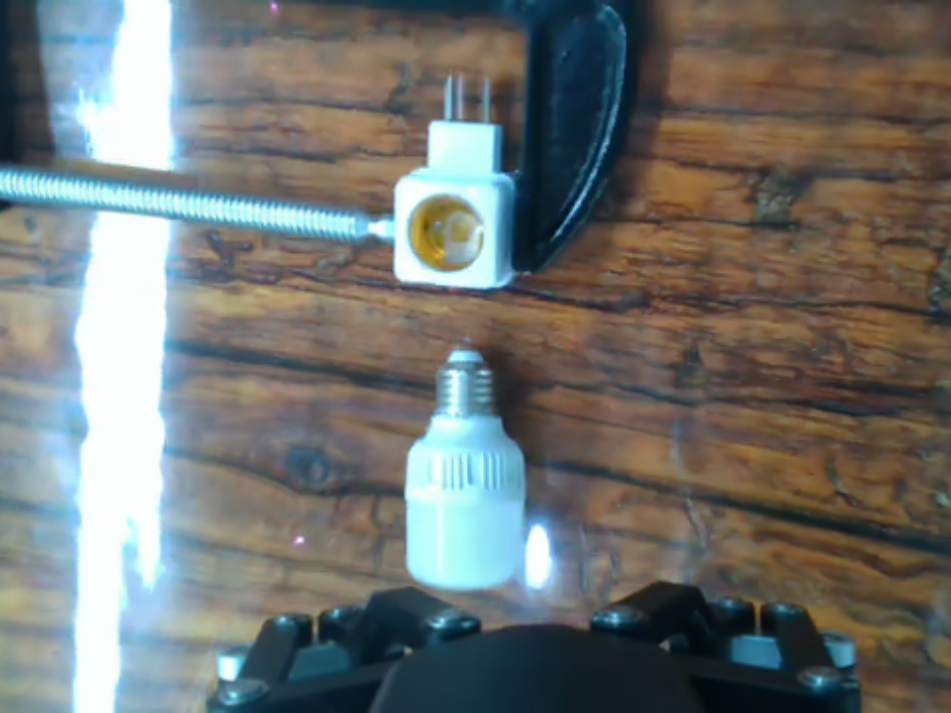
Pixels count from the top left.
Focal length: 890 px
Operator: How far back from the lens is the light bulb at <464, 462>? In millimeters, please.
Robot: 354 millimeters
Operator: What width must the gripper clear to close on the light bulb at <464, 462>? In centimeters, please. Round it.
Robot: 5 centimeters
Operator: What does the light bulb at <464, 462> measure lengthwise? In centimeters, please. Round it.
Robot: 10 centimeters
